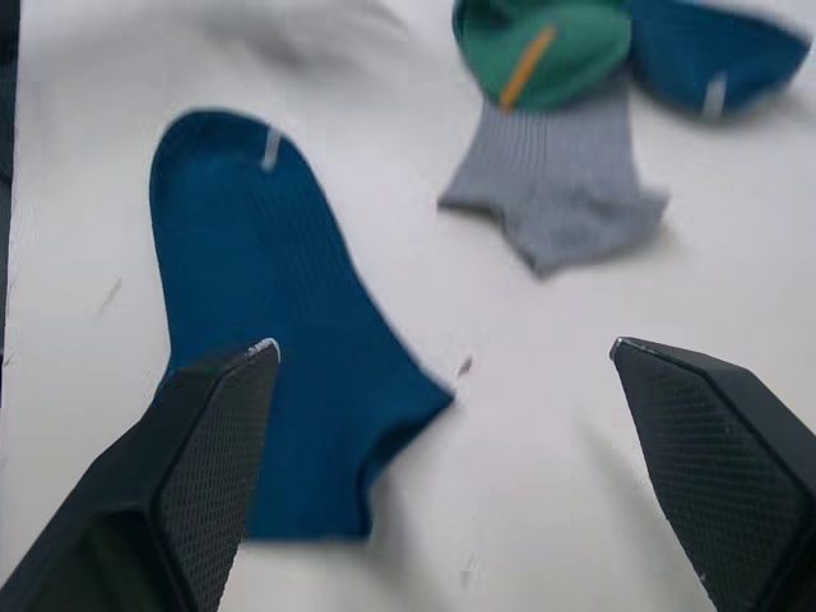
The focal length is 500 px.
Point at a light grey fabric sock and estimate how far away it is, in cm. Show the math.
Location: (553, 175)
Opposite edges: (439, 207), (632, 156)
Size in pixels = sqrt((632 - 439)^2 + (207 - 156)^2) = 200 px
True size ≈ 9.6 cm
Depth = focal length * true size / size in pixels = 500 * 9.6 / 200 = 24.0 cm
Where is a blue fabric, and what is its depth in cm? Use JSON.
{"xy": [256, 267], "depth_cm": 20.6}
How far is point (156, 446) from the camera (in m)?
0.063
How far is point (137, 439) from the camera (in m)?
0.064
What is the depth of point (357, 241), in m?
0.220
